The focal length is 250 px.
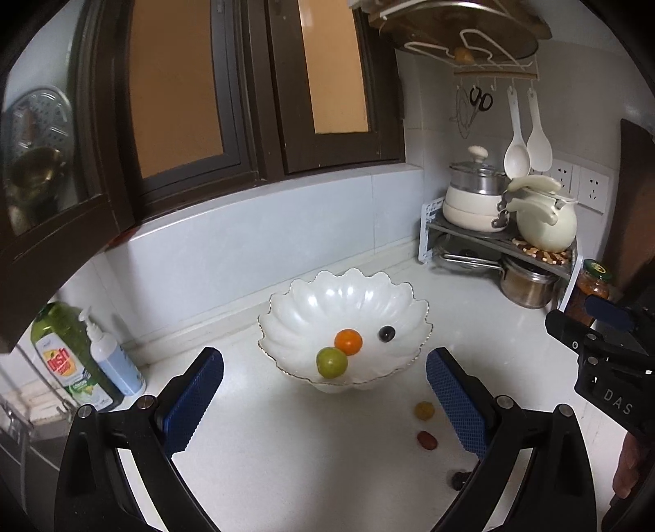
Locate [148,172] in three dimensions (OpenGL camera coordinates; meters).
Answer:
(-0.380, 0.226, -0.409)

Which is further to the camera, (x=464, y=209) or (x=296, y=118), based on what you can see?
(x=464, y=209)

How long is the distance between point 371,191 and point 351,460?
51.4 centimetres

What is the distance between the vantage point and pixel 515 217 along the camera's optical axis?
47.1 centimetres

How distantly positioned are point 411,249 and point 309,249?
1.019ft

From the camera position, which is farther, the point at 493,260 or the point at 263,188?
the point at 493,260

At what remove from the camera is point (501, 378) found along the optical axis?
1.020ft

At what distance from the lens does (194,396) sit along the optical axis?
0.252 ft

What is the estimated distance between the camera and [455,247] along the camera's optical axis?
2.162ft

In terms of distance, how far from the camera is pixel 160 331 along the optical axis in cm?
41.6

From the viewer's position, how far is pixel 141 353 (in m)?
0.395

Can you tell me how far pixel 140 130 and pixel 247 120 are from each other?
24.3 cm

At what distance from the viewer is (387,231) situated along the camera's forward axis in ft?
2.018

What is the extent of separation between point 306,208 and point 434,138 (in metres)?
0.420

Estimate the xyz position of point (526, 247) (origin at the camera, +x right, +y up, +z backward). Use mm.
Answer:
(427, 64, -405)

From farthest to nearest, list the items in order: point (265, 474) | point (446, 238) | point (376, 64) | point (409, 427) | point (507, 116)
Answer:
point (446, 238), point (376, 64), point (507, 116), point (409, 427), point (265, 474)

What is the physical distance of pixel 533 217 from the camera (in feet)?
1.212
